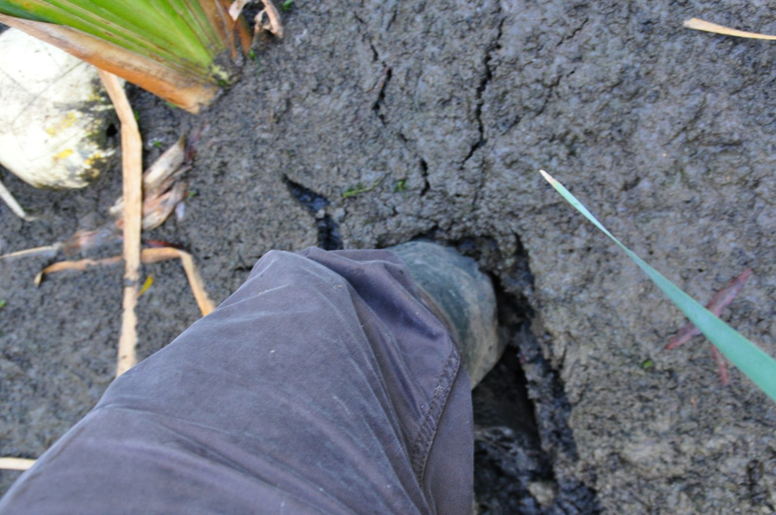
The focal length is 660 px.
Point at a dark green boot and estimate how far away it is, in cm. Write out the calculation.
Position in the image: (457, 302)
Opposite edges: (421, 241), (494, 364)
Size in the image = √((494 − 421)² + (364 − 241)²) = 143 px
Actual size ≈ 12.5 cm
Depth = focal length × actual size / size in the image = 660 × 12.5 / 143 = 57.7 cm
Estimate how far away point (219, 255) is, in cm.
67.0
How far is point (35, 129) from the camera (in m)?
0.63
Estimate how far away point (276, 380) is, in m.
0.37
